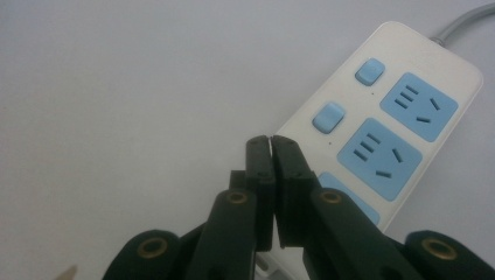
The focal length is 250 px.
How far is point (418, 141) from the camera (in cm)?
13.5
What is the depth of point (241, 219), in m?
0.06
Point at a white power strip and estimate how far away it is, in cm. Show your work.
Position in the image: (403, 111)
Edge pixels: (332, 75), (435, 153)
Span in pixels = √((435 − 332)² + (153 − 75)²) = 129 px
Real span ≈ 6.9 cm
Distance from the camera = focal length × real span / span in pixels = 250 × 6.9 / 129 = 13.4 cm
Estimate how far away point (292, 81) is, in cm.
18.4
